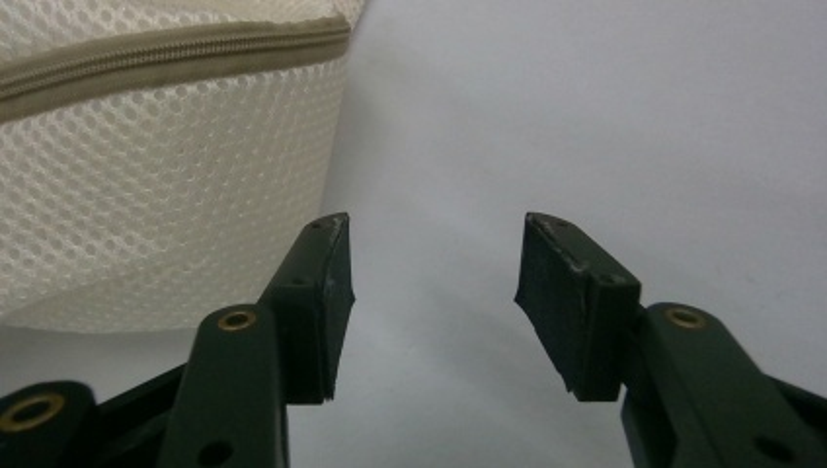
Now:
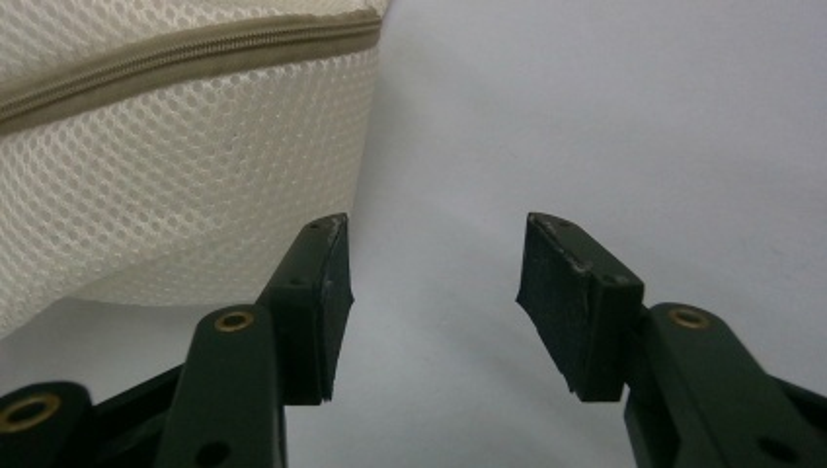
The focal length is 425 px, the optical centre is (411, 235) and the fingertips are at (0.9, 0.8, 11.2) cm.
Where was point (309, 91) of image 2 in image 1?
[265, 104]
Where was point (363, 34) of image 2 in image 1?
[328, 43]
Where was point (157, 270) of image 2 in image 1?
[95, 295]
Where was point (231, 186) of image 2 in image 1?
[177, 206]
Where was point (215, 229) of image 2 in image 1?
[159, 252]
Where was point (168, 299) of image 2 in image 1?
[109, 326]
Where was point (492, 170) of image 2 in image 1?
[476, 177]
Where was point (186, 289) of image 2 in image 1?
[128, 316]
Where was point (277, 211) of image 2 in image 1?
[230, 233]
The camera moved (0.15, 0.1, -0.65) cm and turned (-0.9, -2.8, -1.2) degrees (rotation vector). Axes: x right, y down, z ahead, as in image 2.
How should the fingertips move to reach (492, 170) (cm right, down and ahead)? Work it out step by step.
Same point in image 1: (476, 177)
Lens distortion: small
With the camera's turn undone = (476, 177) rotated by (0.9, 2.8, 1.2) degrees = (499, 171)
Disparity in x = 499 - 492 = 7 px, too small to triangulate
Depth ~ 18.5 cm
Right of the camera = (x - centre x) * depth / focal length = (492 - 411) * 18.5 / 425 = 3.5 cm
Down from the camera = (y - centre y) * depth / focal length = (170 - 235) * 18.5 / 425 = -2.8 cm
Offset = (right, down, depth) - fingertips = (3.5, -2.8, 18.5) - (0.9, 0.8, 11.2) = (2.6, -3.6, 7.3) cm
Between the fingers? no
